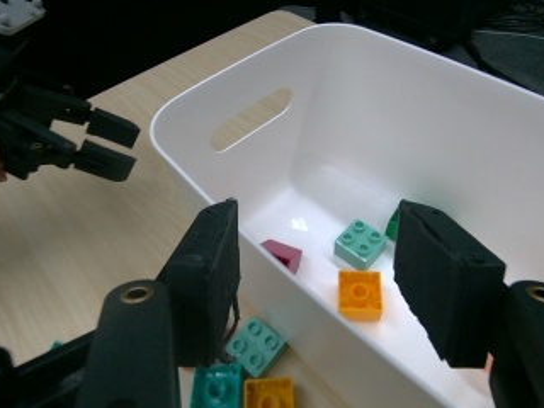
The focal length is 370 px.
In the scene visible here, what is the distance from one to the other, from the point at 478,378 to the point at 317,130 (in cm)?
23.5

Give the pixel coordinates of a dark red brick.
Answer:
[283,254]

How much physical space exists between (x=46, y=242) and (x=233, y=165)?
7.96 inches

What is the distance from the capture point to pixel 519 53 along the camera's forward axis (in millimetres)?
1576

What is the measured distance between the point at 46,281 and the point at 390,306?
0.294 metres

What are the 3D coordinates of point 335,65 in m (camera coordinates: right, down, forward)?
(0.052, -0.113, 0.298)

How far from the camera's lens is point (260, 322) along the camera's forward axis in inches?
10.68

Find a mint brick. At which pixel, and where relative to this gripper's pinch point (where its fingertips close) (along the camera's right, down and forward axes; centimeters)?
[361,243], offset (5.9, 2.6, 18.5)

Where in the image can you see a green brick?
[393,225]

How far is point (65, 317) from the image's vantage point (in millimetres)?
308

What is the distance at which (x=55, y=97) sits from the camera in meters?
0.296

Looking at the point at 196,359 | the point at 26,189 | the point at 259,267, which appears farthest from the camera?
the point at 26,189

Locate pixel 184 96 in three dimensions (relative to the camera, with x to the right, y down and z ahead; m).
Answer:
(-0.054, -0.068, 0.233)

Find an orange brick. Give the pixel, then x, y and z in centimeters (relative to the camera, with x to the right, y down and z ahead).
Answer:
(361,296), at (6.8, 7.0, 27.6)

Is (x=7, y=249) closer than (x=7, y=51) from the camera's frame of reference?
No

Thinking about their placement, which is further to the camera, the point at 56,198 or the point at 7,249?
the point at 56,198

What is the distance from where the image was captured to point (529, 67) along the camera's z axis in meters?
1.513

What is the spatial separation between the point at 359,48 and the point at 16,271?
0.352 m

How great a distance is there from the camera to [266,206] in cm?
35.0

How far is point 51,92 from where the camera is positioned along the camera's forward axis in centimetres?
30.0

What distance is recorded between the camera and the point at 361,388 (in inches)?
7.39
